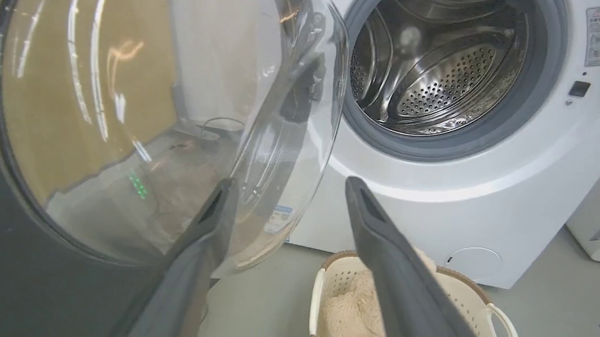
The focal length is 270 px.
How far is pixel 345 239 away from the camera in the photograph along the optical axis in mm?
639

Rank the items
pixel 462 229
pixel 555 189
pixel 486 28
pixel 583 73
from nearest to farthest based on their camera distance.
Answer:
pixel 583 73 < pixel 555 189 < pixel 462 229 < pixel 486 28

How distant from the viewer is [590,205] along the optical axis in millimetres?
744

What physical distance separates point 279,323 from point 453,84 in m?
0.734

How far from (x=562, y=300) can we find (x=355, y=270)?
551 millimetres

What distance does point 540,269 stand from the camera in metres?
0.696

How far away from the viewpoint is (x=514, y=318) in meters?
0.580

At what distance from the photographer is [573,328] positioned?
56.4 cm

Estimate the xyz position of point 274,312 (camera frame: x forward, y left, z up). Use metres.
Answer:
(0.574, 0.056, -0.308)

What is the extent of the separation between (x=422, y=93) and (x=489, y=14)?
0.773ft

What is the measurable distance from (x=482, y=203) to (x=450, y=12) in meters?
0.473

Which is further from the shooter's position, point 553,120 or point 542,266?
point 542,266

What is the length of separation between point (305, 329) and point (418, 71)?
71.7 centimetres

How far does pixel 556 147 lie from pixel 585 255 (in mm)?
571

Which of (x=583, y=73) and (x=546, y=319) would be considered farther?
(x=546, y=319)

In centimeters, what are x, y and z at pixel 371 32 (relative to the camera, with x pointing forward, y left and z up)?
(74.0, -19.5, 37.4)

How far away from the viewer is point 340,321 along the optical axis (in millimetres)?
454

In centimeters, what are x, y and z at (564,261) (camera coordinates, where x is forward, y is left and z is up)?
(72.3, -73.5, -26.0)

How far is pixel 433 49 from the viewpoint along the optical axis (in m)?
0.719

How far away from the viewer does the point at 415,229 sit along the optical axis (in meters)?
0.576

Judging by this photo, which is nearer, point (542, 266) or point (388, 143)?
point (388, 143)

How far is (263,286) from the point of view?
626mm

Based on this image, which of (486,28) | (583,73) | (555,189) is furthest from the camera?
(486,28)
